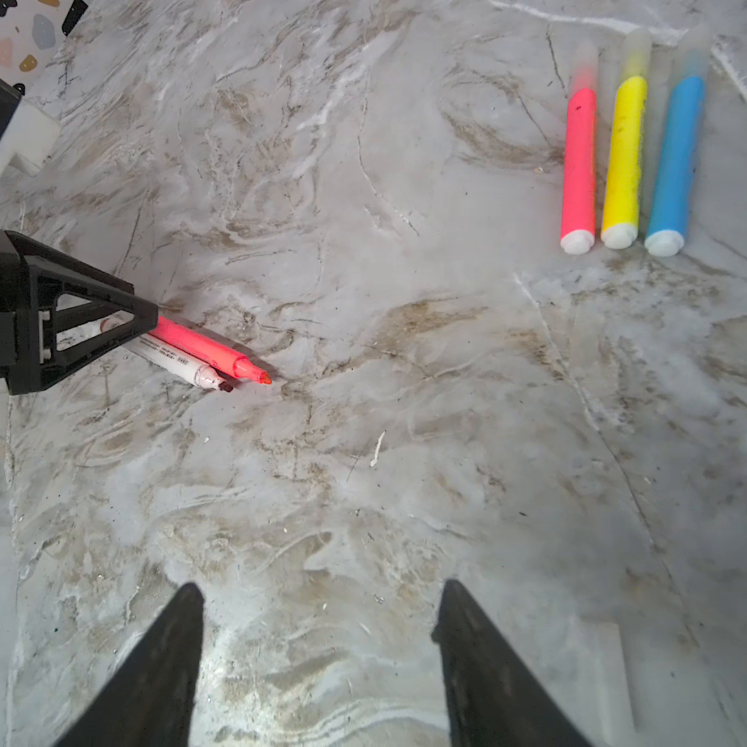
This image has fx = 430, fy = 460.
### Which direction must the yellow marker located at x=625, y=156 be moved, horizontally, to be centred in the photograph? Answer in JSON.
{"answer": "left"}

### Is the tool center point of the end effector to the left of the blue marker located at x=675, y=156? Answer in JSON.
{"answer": true}

